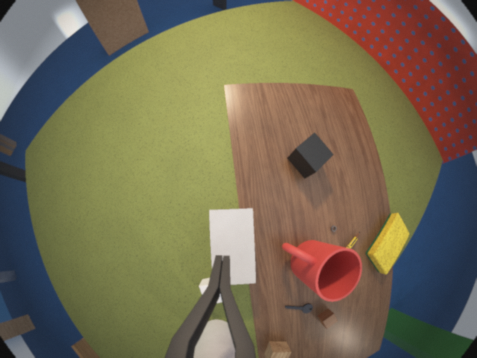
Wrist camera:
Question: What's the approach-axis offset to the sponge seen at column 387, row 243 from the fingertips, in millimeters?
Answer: 73 millimeters.

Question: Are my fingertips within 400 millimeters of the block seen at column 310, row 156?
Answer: yes

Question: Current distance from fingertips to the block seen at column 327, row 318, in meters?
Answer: The fingertips are 0.241 meters from the block seen at column 327, row 318.

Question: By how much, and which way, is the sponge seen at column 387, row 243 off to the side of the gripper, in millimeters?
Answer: 286 millimeters right or so.

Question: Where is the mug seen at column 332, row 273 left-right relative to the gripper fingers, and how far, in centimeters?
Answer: Just about 15.2 centimeters right.

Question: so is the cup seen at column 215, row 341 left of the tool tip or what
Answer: yes

